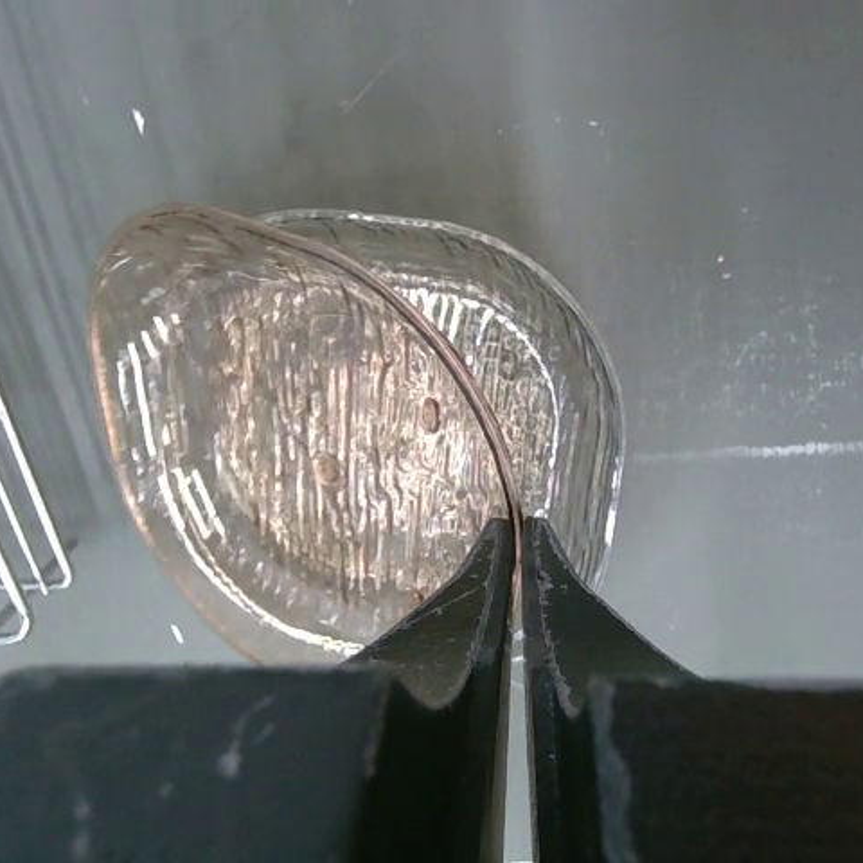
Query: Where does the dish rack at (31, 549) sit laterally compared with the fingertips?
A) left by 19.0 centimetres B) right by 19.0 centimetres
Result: A
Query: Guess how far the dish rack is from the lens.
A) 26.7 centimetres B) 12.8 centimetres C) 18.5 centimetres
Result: A
